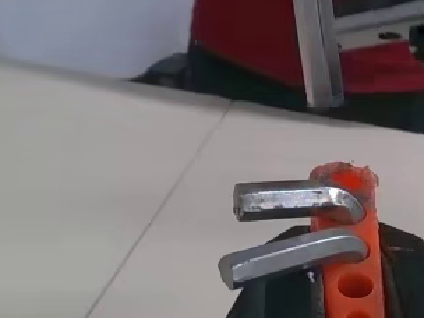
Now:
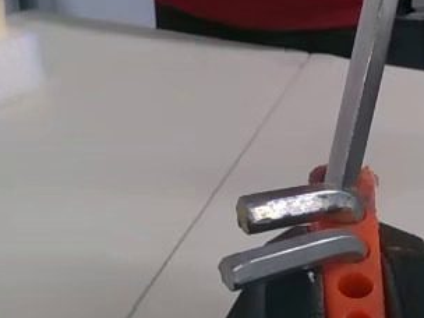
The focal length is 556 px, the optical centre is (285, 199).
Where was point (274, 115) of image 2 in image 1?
[194, 166]
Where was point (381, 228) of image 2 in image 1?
on the gripper
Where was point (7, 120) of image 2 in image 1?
out of view
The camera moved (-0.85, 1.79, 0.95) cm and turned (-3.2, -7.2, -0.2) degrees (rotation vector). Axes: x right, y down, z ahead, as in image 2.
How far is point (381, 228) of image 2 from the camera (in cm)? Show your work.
In image 1: it moves with the camera, so can't triangulate
Estimated depth ≈ 8.2 cm
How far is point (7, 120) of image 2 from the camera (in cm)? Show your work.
In image 1: out of view, so can't triangulate
Estimated depth ≈ 45.9 cm
